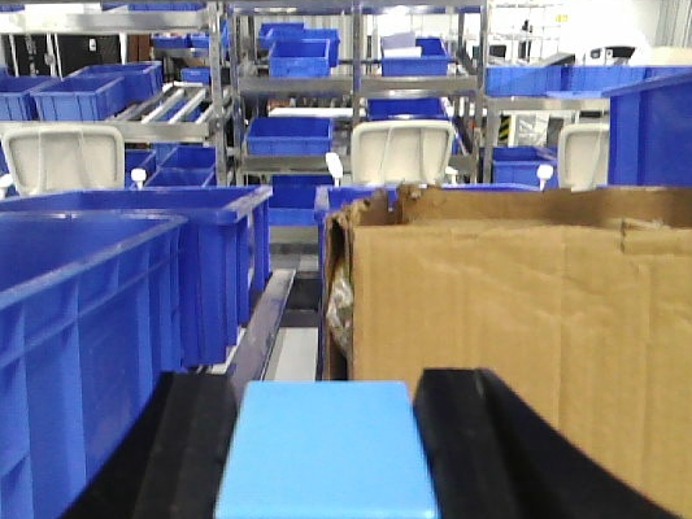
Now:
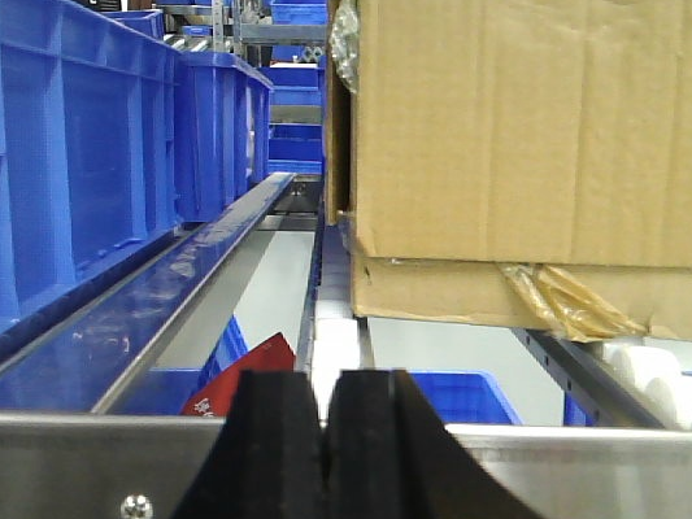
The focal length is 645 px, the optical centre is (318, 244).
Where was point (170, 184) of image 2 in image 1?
[176, 344]
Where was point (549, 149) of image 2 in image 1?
hidden
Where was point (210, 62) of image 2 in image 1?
[214, 221]
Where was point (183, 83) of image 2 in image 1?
[188, 244]
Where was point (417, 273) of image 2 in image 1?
hidden
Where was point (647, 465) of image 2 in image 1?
out of view
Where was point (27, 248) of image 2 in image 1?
[48, 514]
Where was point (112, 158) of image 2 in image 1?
[123, 364]
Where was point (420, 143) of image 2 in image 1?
hidden
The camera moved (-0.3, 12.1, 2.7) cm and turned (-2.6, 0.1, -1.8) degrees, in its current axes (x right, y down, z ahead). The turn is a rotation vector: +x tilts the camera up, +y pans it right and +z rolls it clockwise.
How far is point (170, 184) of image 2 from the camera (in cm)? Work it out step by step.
In image 1: (176, 344)
Lens distortion: small
With the camera's turn undone = (176, 344) rotated by (2.6, -0.1, 1.8) degrees = (173, 310)
Parallax in y = 310 - 184 = 126 px
Pixels from centre = 310 - 244 = 66 px
Depth = (focal length · move down - pixels from centre · move ahead) / parallax = (645 · 12.1 - 66 · 2.7) / 126 = (7804.5 - 178.2) / 126 = 7626.3 / 126 = 60.5 cm
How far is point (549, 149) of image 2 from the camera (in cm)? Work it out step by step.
In image 1: hidden, so can't triangulate
Estimated depth ≈ 30.3 cm
